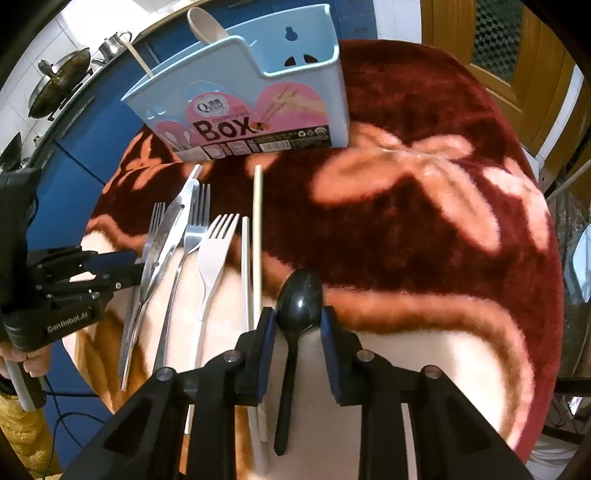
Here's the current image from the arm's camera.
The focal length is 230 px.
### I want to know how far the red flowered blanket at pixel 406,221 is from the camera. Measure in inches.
5.1 in

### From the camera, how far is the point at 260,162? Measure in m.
0.178 m

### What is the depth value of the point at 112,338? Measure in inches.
6.3 in

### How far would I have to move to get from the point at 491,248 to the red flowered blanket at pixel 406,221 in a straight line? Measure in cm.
6.4 cm

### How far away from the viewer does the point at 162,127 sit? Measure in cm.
16.1 cm

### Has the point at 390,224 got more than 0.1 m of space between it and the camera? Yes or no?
Yes

